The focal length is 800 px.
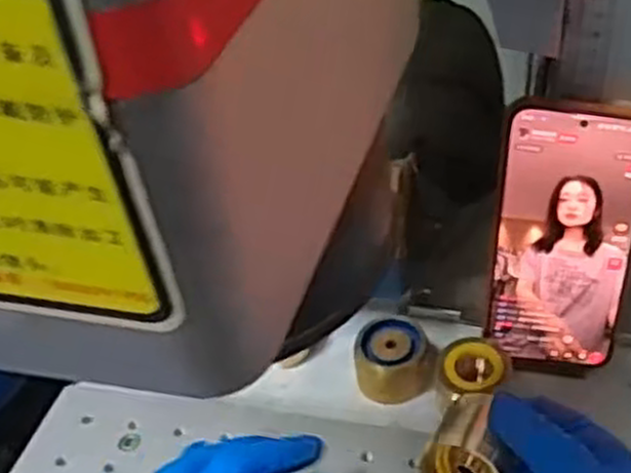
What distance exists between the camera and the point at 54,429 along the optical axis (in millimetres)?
471

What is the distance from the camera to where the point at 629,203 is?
38.9 centimetres

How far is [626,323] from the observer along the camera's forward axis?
18.35 inches

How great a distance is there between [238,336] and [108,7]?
55 mm

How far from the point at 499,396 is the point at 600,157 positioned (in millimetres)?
129

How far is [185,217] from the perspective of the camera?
104mm

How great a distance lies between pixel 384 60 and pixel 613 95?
0.810 feet

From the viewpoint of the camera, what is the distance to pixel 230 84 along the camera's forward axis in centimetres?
10.1

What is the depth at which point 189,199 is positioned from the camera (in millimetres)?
104

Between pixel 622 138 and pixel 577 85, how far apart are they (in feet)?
0.112

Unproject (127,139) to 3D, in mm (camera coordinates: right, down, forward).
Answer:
(-19, -10, 93)

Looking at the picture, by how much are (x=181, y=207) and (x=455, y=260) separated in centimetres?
40.9

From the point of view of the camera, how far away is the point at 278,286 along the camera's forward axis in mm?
128

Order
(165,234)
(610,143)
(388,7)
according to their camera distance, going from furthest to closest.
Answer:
(610,143) > (388,7) > (165,234)

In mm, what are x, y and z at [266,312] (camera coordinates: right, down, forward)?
(-6, 11, 127)

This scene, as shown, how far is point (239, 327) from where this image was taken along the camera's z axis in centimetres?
12.3

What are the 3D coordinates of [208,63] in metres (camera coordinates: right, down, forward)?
(-0.011, -0.019, 0.093)

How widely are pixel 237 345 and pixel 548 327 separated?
0.352m

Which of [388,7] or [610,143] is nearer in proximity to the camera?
[388,7]

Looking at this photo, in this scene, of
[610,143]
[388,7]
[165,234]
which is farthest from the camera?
[610,143]

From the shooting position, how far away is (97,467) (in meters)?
0.454
